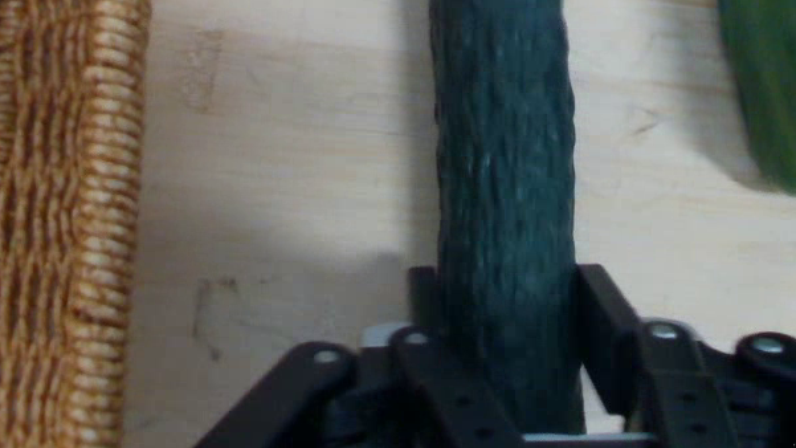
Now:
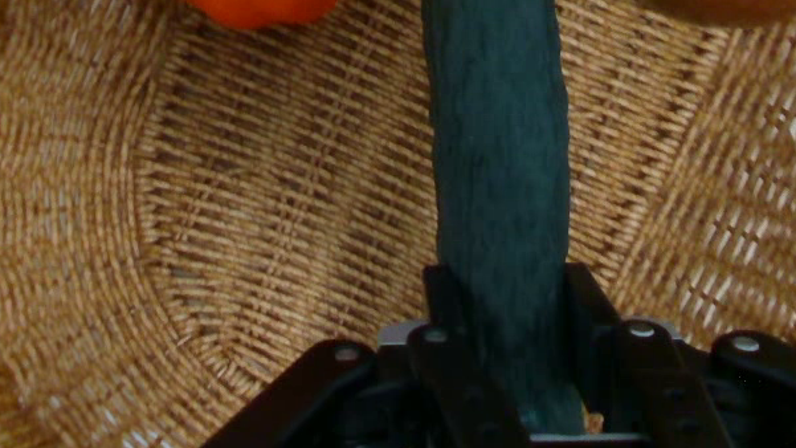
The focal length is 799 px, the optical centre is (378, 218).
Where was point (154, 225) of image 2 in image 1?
out of view
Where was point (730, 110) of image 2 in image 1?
[39, 154]
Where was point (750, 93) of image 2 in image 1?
[54, 125]
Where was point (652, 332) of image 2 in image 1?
on the gripper
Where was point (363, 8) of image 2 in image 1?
out of view
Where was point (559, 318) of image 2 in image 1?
moved
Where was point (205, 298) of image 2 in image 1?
out of view
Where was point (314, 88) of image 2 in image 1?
out of view
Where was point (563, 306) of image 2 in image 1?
moved
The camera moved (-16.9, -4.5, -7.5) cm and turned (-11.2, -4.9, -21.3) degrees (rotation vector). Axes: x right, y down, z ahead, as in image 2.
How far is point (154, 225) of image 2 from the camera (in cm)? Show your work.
In image 1: out of view, so can't triangulate
Depth by eye ≈ 27.9 cm
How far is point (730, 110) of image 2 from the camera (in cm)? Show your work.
In image 1: (39, 154)
Lens distortion: small
Corrected for the turn = (39, 154) rotated by (11.2, 4.9, 21.3) degrees = (177, -111)
Disparity in x = 177 - 730 = -553 px
Pixels from centre = 177 - 378 = -201 px
Depth = (focal length · move right - pixels from centre · move ahead) / disparity = (799 · (-16.9) - (-201) · (-7.5)) / (-553) = (-13503.1 - 1507.5) / (-553) = -15010.6 / (-553) = 27.1 cm
